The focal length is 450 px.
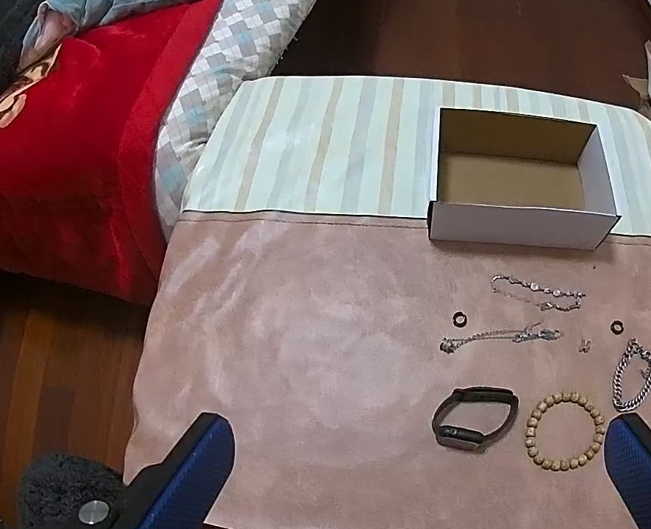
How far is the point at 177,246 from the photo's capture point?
494mm

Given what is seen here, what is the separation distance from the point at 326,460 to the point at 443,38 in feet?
4.208

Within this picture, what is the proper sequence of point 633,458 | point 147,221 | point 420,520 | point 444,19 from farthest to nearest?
point 444,19
point 147,221
point 420,520
point 633,458

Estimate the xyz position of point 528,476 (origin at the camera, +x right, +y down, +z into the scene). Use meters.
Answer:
(0.170, 0.186, 0.332)

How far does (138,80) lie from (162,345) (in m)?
0.364

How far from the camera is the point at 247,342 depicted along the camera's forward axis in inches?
16.95

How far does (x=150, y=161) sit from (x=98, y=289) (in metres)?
0.354

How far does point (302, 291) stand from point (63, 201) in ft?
1.337

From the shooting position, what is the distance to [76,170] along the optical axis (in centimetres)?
53.8

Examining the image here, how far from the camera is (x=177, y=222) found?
0.508 meters

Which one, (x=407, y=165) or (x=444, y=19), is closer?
(x=407, y=165)

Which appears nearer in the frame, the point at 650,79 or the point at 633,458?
the point at 633,458

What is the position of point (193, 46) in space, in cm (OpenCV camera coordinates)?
(-20.9, -31.9, 59.8)

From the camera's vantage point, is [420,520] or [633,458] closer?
[633,458]

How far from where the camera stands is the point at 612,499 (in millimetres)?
304

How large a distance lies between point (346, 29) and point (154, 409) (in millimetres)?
1285

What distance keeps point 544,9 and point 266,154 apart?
4.449 ft

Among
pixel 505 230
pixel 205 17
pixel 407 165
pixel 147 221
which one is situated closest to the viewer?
pixel 505 230

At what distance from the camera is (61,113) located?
1.848ft

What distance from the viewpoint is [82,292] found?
1.012 metres

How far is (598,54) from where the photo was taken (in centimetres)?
115.0

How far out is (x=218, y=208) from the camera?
50.6cm

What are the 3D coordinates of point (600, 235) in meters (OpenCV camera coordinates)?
(0.267, -0.032, 0.383)
